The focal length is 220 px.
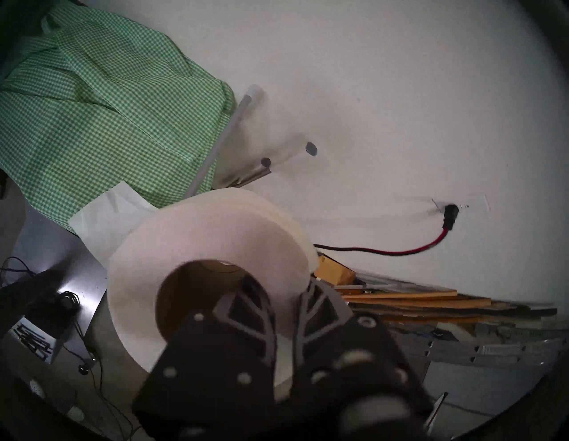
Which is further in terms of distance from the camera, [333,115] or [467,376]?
[467,376]

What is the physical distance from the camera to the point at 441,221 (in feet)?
1.708

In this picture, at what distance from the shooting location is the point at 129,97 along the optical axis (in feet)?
0.950

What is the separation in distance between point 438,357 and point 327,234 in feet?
3.671

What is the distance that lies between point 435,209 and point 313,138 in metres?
0.345

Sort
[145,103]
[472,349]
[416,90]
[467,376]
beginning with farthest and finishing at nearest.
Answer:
[467,376] → [472,349] → [145,103] → [416,90]

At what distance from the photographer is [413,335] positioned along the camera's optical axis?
52.18 inches

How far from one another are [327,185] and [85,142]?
54.1 cm

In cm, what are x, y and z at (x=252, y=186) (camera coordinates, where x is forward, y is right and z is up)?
(85.5, -11.3, 11.8)

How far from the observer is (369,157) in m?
0.438

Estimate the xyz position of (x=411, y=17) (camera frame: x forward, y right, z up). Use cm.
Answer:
(19.0, 14.8, 22.5)

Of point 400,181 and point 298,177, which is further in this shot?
point 298,177

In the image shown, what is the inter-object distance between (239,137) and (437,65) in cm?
47.0

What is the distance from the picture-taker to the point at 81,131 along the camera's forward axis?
0.863ft

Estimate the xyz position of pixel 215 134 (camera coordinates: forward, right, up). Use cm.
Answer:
(38.5, -12.0, 14.8)

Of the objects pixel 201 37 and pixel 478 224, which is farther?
pixel 478 224

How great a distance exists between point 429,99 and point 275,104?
0.270 metres

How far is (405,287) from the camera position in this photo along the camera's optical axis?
1169 millimetres

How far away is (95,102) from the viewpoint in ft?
0.898

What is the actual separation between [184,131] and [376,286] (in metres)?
1.303

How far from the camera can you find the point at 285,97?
39.0 centimetres

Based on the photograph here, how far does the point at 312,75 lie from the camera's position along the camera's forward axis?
324mm

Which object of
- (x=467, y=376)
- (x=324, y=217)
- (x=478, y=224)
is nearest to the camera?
(x=478, y=224)
